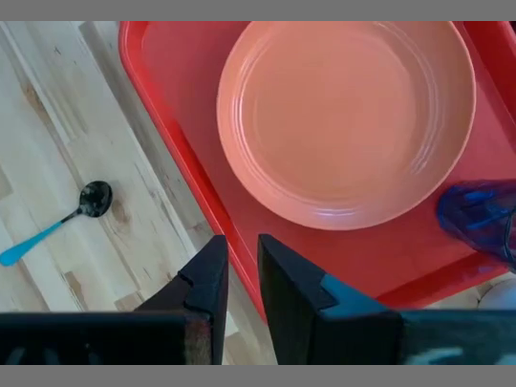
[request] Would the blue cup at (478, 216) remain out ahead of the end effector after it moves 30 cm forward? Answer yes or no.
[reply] no
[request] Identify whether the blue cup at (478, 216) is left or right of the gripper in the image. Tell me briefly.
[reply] right
